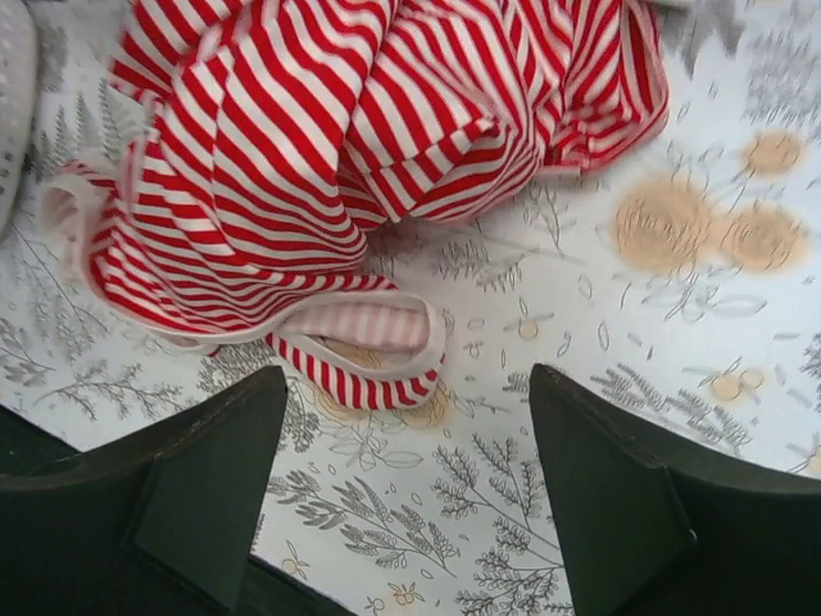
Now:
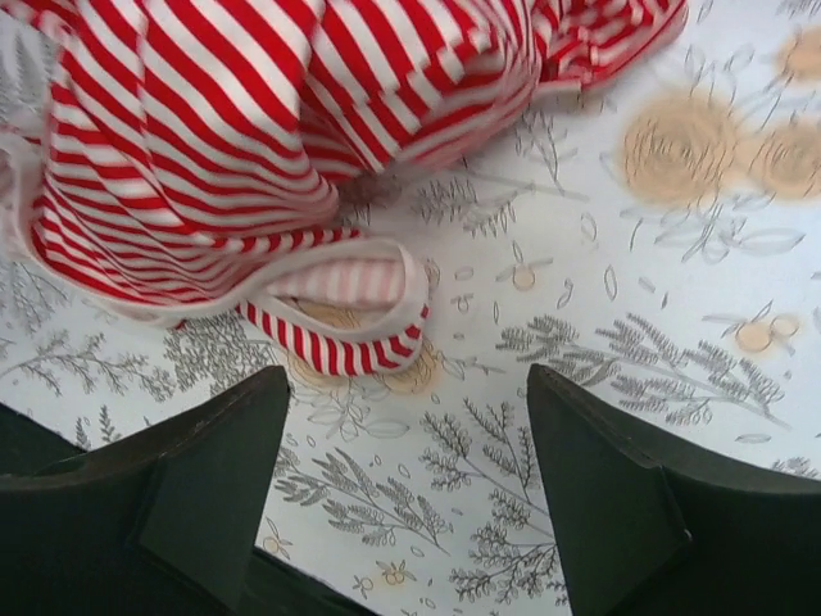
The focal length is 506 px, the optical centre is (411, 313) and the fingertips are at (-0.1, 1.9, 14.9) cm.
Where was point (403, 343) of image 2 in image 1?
[422, 383]
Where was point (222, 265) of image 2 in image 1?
[265, 293]
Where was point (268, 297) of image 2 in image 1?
[300, 335]
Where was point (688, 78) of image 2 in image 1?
[669, 167]
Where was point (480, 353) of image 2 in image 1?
[488, 394]
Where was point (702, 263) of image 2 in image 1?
[681, 322]
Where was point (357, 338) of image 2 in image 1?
[380, 376]
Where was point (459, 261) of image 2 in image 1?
[472, 312]
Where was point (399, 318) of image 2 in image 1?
[419, 362]
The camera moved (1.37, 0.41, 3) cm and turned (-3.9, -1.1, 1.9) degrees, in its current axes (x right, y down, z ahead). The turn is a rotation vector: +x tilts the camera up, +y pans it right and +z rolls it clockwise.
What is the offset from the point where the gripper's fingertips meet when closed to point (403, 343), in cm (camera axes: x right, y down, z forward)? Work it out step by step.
Same point in image 1: (422, 383)
Lens distortion: small
With the camera's turn undone = (422, 383) rotated by (3.9, 1.1, -1.9) degrees = (433, 348)
Disparity in x = 433 - 403 = 30 px
Pixels from centre = 433 - 411 = 22 px
Depth = (focal length × move right - pixels from centre × move ahead) / disparity = (506 × 1.37 - 22 × 3) / 30 = (693.22 - 66) / 30 = 627.22 / 30 = 20.9 cm
Right of the camera = (x - centre x) × depth / focal length = (403 - 411) × 20.9 / 506 = -0.3 cm
Down from the camera = (y - centre y) × depth / focal length = (343 - 313) × 20.9 / 506 = 1.2 cm
Offset = (right, down, depth) - fingertips = (-0.3, 1.2, 20.9) - (-0.1, 1.9, 14.9) = (-0.2, -0.7, 6.0) cm
Between the fingers? no
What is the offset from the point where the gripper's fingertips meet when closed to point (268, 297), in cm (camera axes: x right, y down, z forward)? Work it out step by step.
Same point in image 1: (300, 335)
Lens distortion: small
With the camera's turn undone = (300, 335) rotated by (3.9, 1.1, -1.9) degrees = (310, 304)
Disparity in x = 310 - 268 = 42 px
Pixels from centre = 310 - 411 = -101 px
Depth = (focal length × move right - pixels from centre × move ahead) / disparity = (506 × 1.37 - (-101) × 3) / 42 = (693.22 - (-303)) / 42 = 996.22 / 42 = 23.7 cm
Right of the camera = (x - centre x) × depth / focal length = (268 - 411) × 23.7 / 506 = -6.7 cm
Down from the camera = (y - centre y) × depth / focal length = (297 - 313) × 23.7 / 506 = -0.7 cm
Offset = (right, down, depth) - fingertips = (-6.7, -0.7, 23.7) - (-0.1, 1.9, 14.9) = (-6.6, -2.6, 8.8) cm
Between the fingers? no
